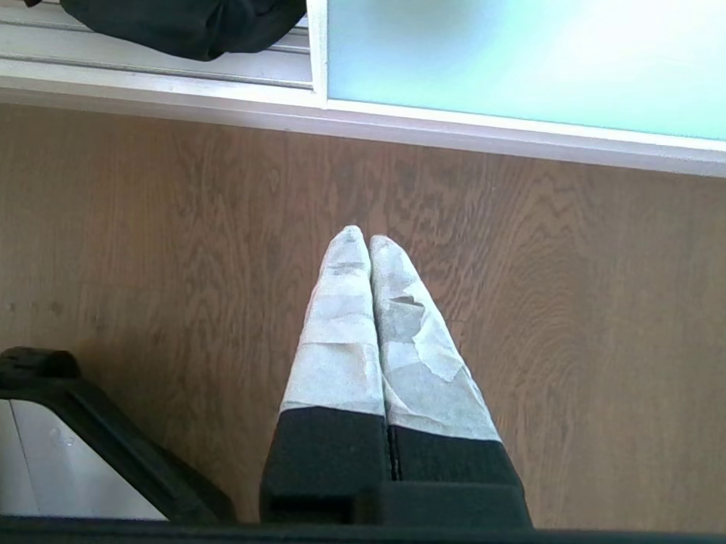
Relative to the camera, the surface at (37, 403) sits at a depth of thirty-three centimetres.
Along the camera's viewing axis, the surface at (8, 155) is fifty-seven centimetres out.
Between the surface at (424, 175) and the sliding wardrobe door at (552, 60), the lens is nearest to the sliding wardrobe door at (552, 60).
